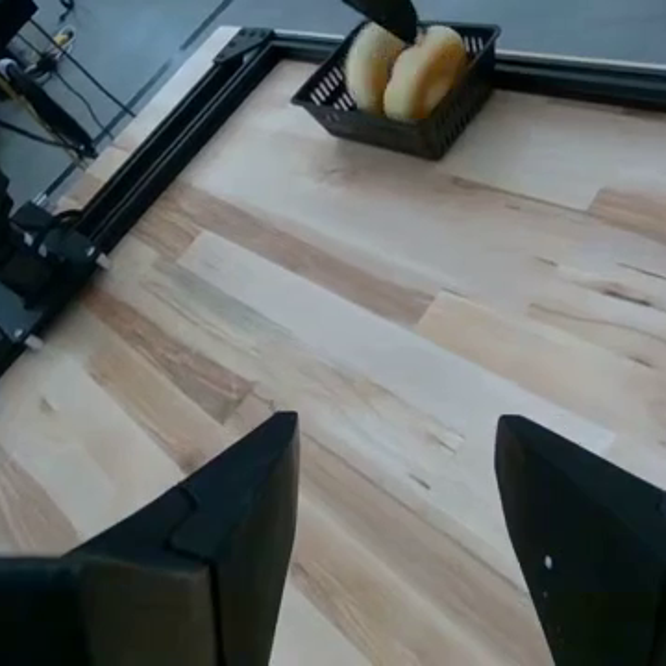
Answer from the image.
Q1. Is the small black basket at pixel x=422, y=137 found on the right side of the jaws from the camera's view? True or false?
A1. true

Q2. To center the gripper's aim on the small black basket, which vertical direction in the camera picture? Tell me briefly.
A2. Up from the camera's view.

Q3. What depth would a depth sensor at the camera report for the paler pastry at pixel x=430, y=63? Use a full sentence.
A3. The camera is 0.467 m from the paler pastry at pixel x=430, y=63.

Q4. How far does the hand need to go straight ahead to be even with the small black basket? Tell me briefly.
A4. Roughly 0.409 m ahead of the tips.

Q5. In this picture, the paler pastry at pixel x=430, y=63 is left of the gripper or right? Tell me briefly.
A5. Right, judging by the image.

